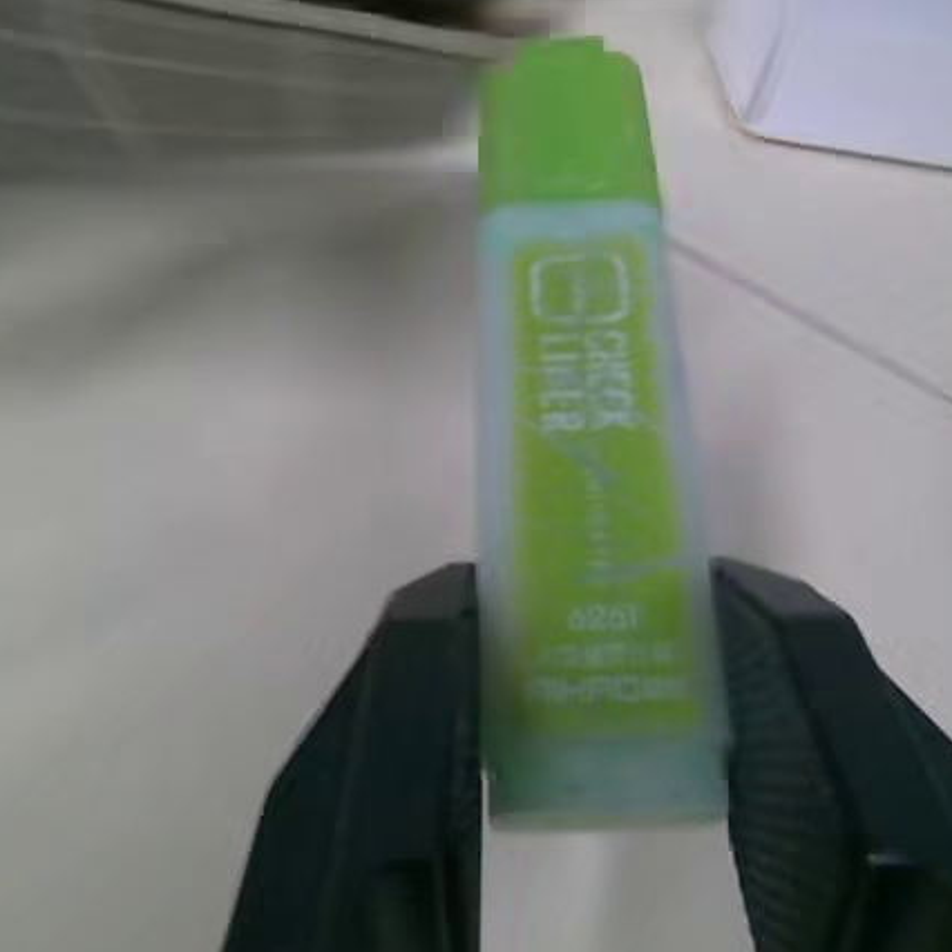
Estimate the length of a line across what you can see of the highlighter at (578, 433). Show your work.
Actual size ≈ 2.2 cm
Edges: (478, 436), (686, 430)
Size in the image = √((686 - 478)² + (436 - 430)²) = 208 px
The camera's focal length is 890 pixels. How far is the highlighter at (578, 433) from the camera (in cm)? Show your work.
Distance from the camera = focal length · actual size / size in the image = 890 · 2.2 / 208 = 9.4 cm
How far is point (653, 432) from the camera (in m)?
0.092
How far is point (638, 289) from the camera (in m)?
0.101
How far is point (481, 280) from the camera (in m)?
0.107
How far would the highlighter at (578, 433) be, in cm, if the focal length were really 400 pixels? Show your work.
Distance from the camera = focal length · actual size / size in the image = 400 · 2.2 / 208 = 4.2 cm
